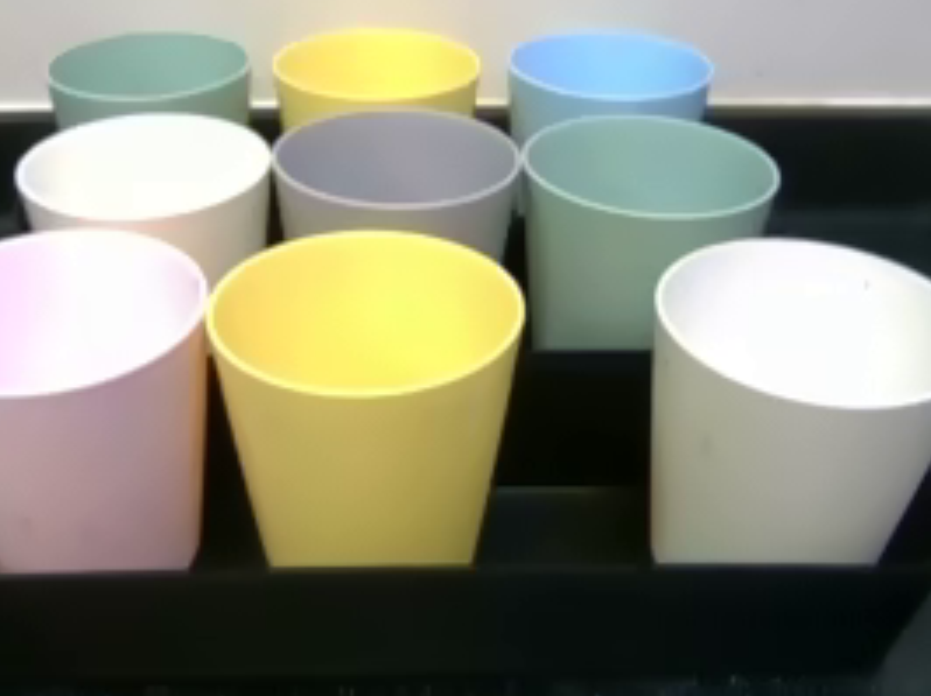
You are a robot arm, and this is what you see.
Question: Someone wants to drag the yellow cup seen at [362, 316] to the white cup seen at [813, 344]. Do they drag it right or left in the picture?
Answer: right

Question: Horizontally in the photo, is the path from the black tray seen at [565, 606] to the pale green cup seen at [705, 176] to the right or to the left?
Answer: right

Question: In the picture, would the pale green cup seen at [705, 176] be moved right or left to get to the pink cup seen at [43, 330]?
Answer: left

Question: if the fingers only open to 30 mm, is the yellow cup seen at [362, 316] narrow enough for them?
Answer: nope

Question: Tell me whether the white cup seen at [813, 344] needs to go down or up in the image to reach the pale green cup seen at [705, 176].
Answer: up

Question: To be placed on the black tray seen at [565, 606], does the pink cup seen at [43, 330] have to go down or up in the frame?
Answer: down

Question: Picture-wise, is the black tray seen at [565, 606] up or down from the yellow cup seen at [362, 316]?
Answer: down

